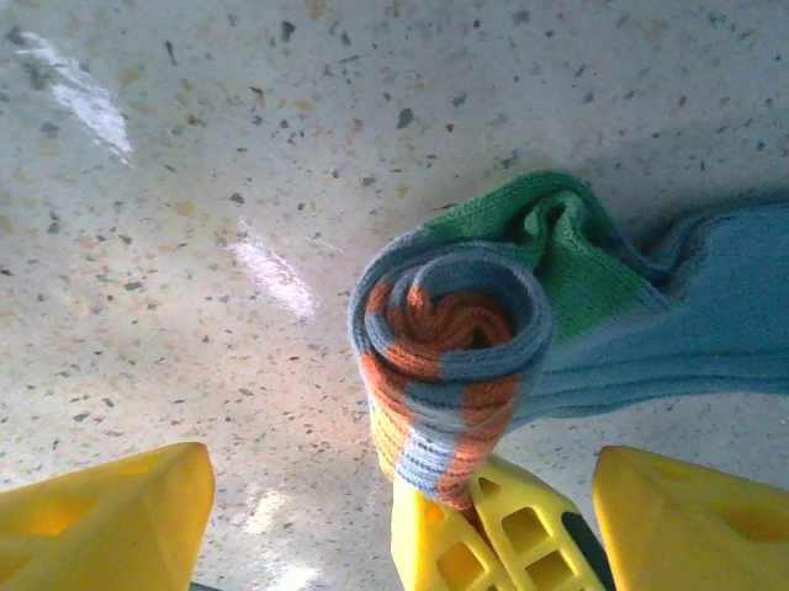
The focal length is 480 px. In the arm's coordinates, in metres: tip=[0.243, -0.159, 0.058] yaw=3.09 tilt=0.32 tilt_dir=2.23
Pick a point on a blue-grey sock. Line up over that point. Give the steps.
Blue-grey sock: at (450, 333)
Going straight down, the gripper lands at: (390, 422)
Gap right in the image ≈ 0.014 m
Gap up in the image ≈ 0.018 m
Image right, in the arm's axes = (cos(yaw), sin(yaw)) = (cos(3.09), sin(3.09)) = (-0.999, 0.052)
Image up, in the arm's axes = (-sin(yaw), cos(yaw)) = (-0.052, -0.999)
Move = gap right * image right + gap up * image up = 0.014 * (-0.999, 0.052) + 0.018 * (-0.052, -0.999) = (-0.015, -0.017) m
Goal = tip + move = (0.243, -0.159) + (-0.015, -0.017) = (0.228, -0.176) m
Distance to move = sqrt((-0.015)^2 + (-0.017)^2) = 0.023 m
Lined up before the move (within 0.02 m)? 0.023 >= 0.02, so no
